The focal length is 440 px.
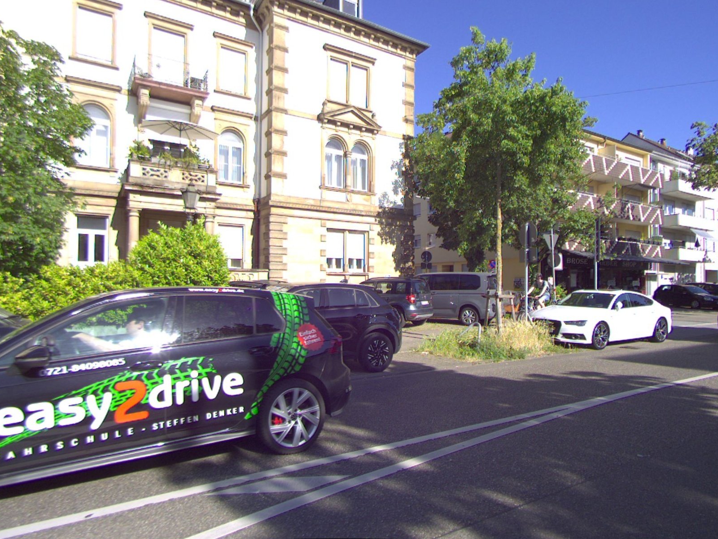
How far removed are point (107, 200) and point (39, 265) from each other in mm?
5739

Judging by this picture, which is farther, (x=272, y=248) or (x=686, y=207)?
(x=686, y=207)

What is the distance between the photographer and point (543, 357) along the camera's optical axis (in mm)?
9232

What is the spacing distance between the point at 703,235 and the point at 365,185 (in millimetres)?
32967

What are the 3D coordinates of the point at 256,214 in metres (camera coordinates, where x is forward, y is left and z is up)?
(19.27, 4.50, 2.30)

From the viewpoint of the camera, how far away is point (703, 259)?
43.1 m

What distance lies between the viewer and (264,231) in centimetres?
1836

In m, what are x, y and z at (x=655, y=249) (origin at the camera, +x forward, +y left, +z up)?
(35.22, -23.05, 1.47)

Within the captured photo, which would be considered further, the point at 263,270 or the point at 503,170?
the point at 263,270

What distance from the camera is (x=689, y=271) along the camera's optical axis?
1639 inches

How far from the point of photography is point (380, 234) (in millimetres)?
21274

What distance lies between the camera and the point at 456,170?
33.4 feet

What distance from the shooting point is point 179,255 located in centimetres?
1073

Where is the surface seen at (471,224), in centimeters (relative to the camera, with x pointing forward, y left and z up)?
(1205, -302, 116)

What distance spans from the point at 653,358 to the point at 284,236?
13.5 m

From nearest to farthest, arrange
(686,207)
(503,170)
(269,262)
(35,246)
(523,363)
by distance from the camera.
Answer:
(523,363)
(35,246)
(503,170)
(269,262)
(686,207)

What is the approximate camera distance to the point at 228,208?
18792 millimetres

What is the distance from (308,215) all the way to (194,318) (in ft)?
50.8

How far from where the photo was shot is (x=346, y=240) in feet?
67.5

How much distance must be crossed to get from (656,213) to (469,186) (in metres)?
31.3

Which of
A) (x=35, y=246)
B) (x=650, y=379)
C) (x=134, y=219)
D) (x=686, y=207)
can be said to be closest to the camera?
(x=650, y=379)

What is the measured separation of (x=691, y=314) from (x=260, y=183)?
65.3ft

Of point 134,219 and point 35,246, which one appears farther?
point 134,219
